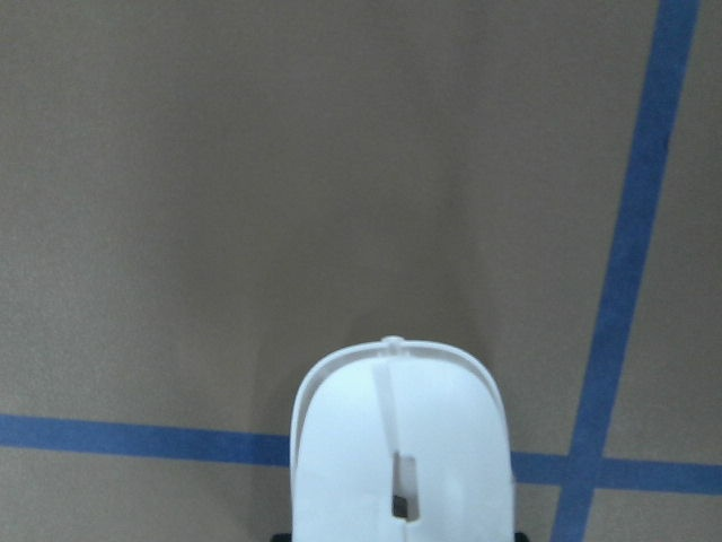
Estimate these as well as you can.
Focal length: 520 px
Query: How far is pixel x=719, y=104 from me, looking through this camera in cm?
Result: about 15.1 cm
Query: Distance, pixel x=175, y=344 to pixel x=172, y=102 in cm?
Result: about 7.2 cm
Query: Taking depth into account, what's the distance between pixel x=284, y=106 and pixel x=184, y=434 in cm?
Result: about 10.6 cm
